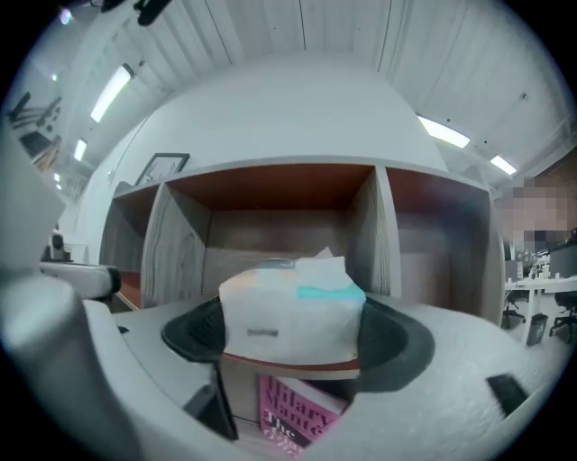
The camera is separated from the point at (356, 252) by 19.4 centimetres.
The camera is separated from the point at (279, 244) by 25.6 centimetres.
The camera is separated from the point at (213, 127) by 41.6 centimetres.
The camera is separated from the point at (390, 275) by 10.1 centimetres.
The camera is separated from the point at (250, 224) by 27.3 centimetres.
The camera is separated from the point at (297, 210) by 26.8 centimetres.
